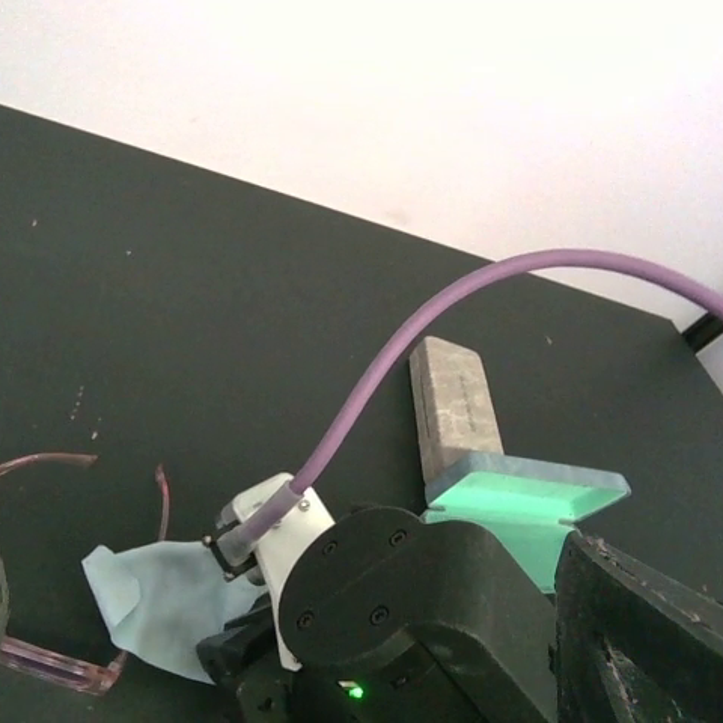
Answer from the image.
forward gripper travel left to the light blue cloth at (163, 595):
18.2 cm
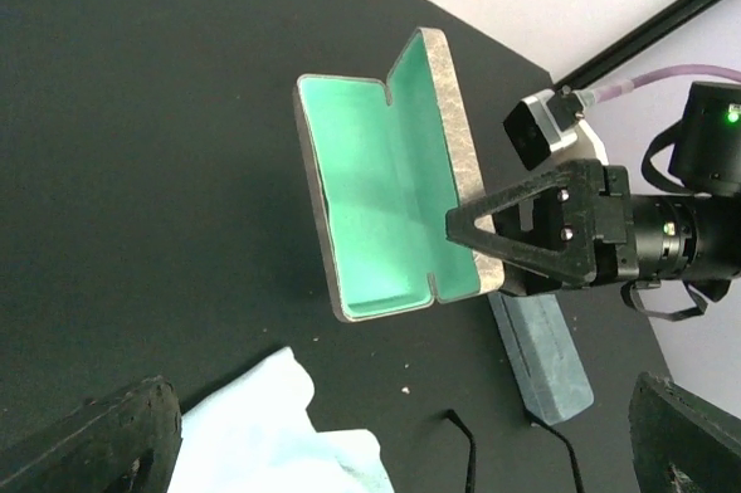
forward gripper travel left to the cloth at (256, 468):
10.6 cm
